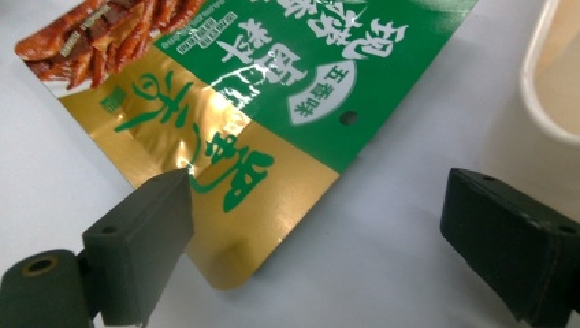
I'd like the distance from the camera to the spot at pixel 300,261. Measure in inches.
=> Close to 4.4 in.
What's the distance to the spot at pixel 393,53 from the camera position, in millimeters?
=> It's roughly 143 mm from the lens.
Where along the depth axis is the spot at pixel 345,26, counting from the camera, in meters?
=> Close to 0.152 m.
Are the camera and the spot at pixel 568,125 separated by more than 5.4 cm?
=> yes
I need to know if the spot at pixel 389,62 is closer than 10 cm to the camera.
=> no
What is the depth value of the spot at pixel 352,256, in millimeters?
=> 110 mm from the camera.
